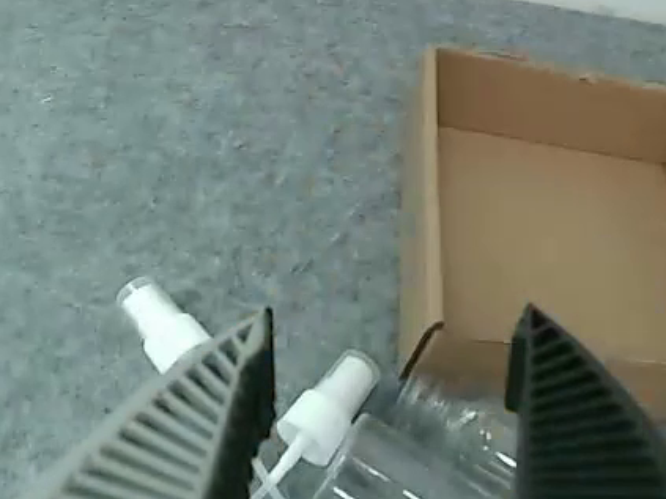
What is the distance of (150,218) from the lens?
0.362m

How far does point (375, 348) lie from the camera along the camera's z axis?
349 millimetres

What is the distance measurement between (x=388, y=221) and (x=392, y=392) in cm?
10.1

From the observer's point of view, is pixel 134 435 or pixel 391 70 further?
pixel 391 70

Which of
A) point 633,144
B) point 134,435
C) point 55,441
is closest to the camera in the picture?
point 134,435

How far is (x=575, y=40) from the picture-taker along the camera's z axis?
50.0cm

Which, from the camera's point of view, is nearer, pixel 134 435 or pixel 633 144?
pixel 134 435

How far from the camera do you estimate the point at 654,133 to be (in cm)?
41.1

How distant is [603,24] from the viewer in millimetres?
514

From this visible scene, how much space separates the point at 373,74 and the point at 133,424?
1.204ft

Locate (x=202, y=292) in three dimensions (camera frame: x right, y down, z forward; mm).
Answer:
(-63, 20, 347)

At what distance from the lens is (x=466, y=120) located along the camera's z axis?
41.7cm

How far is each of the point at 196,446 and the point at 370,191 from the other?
0.304 metres

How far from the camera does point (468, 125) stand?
16.51 inches

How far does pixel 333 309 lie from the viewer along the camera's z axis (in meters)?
0.357

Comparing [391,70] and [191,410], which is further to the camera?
[391,70]

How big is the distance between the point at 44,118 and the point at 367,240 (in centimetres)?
18.6

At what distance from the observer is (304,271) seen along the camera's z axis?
1.191 ft

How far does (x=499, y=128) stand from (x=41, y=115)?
0.259m

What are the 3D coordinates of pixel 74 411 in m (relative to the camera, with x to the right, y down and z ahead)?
(-0.111, 0.069, 0.313)

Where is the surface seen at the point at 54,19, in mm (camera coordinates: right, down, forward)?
(-166, -137, 421)

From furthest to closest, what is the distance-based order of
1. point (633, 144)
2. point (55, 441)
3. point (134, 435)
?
point (633, 144)
point (55, 441)
point (134, 435)
